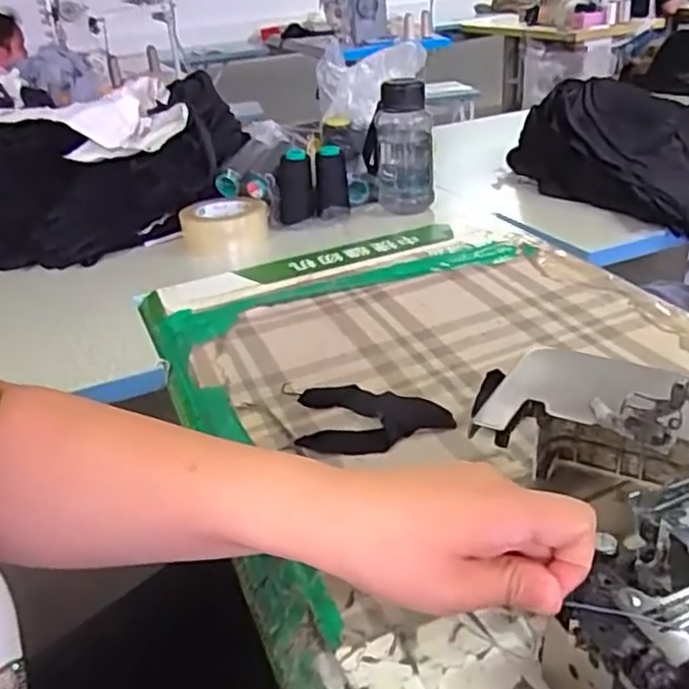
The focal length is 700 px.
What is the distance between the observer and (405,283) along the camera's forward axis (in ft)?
2.795

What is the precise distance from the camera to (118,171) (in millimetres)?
1038

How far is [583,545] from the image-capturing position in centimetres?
30.8

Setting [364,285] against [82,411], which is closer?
[82,411]

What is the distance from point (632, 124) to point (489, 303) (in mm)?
627

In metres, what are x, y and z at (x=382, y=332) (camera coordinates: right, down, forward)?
(0.041, -0.013, 0.755)

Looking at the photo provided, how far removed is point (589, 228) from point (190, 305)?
23.00 inches

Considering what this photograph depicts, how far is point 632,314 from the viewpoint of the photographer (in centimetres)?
74.6

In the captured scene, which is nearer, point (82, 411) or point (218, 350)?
point (82, 411)

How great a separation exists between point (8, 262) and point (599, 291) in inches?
31.25

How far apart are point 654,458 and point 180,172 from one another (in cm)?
81.1

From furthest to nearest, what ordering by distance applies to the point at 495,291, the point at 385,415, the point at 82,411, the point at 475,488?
the point at 495,291, the point at 385,415, the point at 82,411, the point at 475,488

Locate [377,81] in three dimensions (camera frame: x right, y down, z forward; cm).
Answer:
(6.1, -47.9, 127.3)

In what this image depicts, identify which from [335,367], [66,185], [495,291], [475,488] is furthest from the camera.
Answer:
[66,185]

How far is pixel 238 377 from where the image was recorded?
2.277ft

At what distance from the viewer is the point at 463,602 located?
0.305 meters

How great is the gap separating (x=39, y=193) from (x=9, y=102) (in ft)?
0.927

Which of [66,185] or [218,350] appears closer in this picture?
[218,350]

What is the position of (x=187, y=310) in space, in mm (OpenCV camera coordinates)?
(-187, -41, 833)

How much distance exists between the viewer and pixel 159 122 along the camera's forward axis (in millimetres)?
1112

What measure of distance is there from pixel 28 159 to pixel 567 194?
829 mm

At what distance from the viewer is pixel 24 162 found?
3.338 feet

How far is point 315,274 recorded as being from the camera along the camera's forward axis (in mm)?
921
